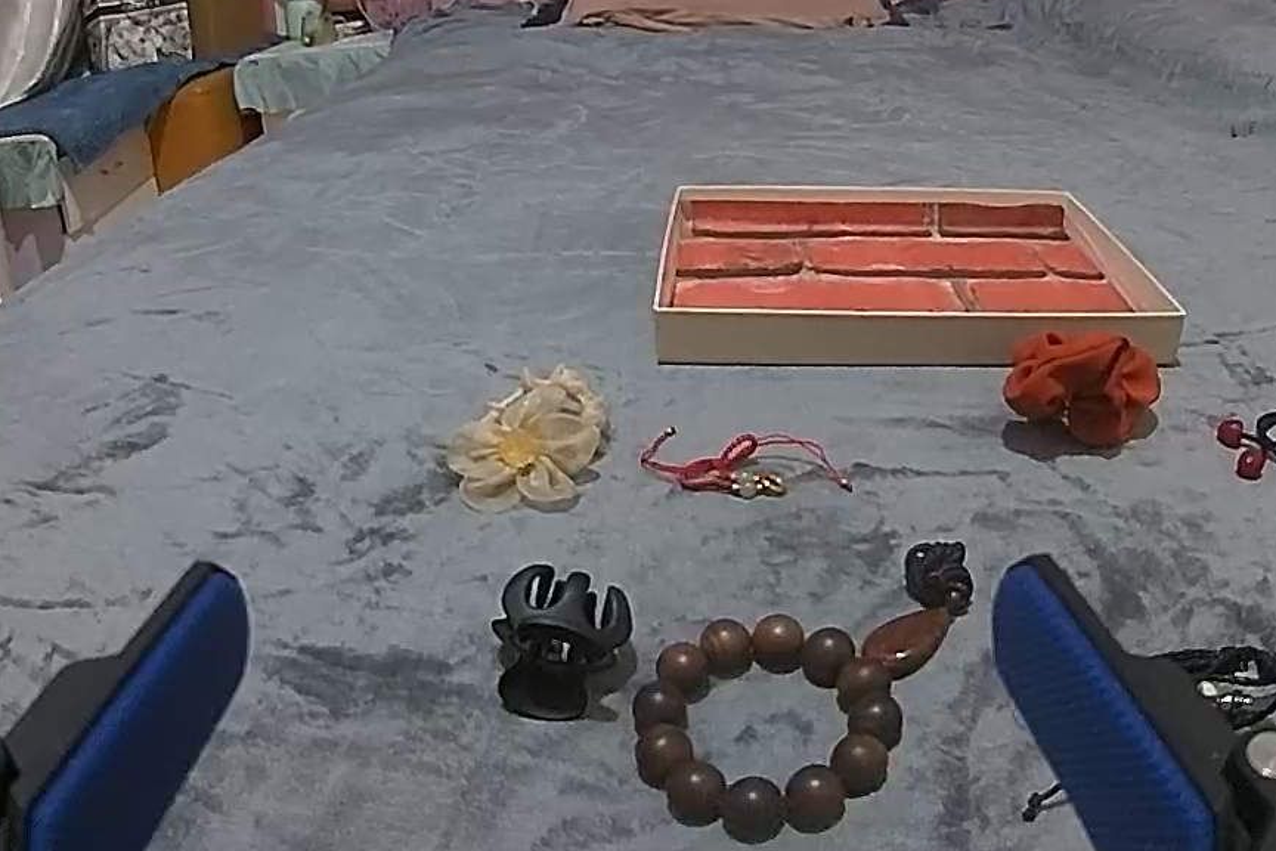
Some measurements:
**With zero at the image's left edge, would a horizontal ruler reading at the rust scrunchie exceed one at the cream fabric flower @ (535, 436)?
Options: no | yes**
yes

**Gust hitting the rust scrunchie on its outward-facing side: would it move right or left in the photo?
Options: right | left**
left

